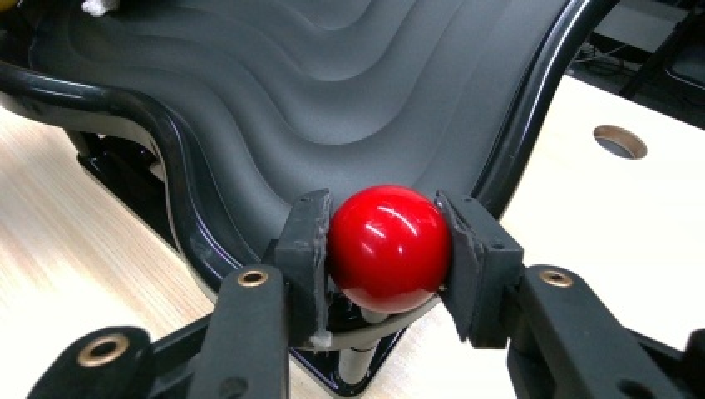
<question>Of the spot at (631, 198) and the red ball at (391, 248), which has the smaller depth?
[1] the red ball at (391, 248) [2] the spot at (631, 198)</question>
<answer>1</answer>
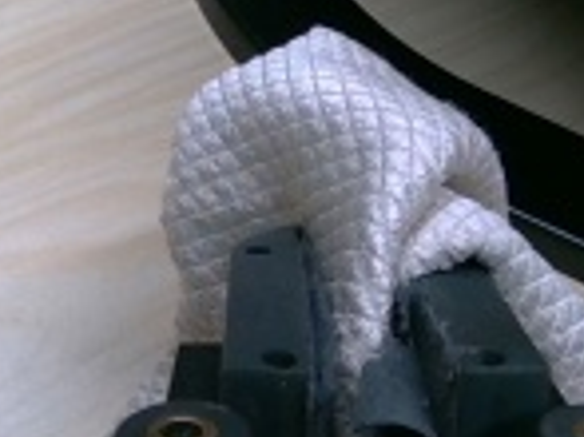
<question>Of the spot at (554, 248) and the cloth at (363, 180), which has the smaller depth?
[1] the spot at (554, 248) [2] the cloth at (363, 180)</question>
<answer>2</answer>
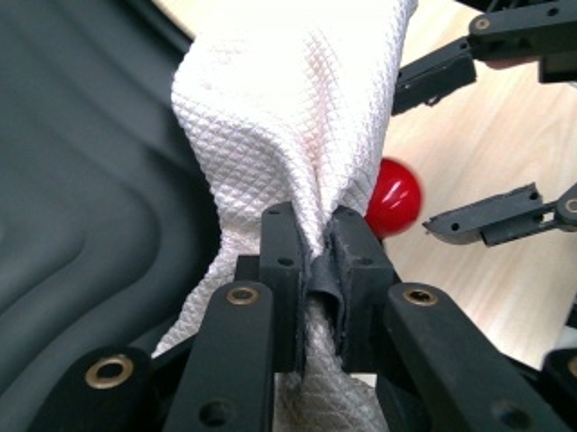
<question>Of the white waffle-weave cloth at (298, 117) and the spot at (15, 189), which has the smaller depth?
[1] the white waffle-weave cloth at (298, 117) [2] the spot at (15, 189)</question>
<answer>1</answer>
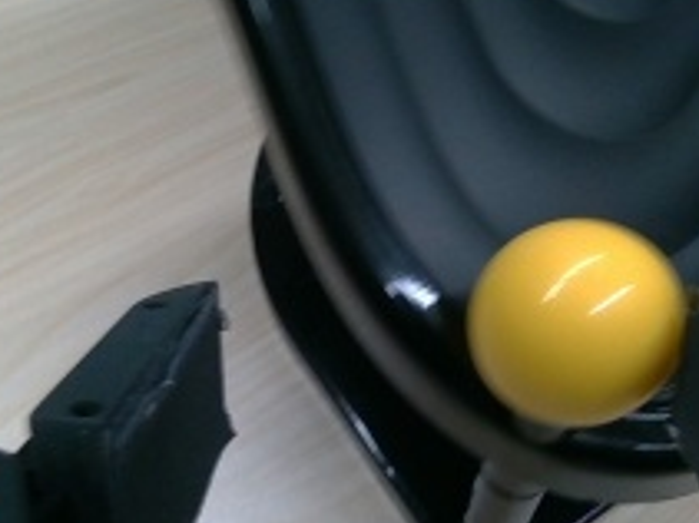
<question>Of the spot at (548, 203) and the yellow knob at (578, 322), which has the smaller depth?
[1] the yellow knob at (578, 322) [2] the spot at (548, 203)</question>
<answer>1</answer>
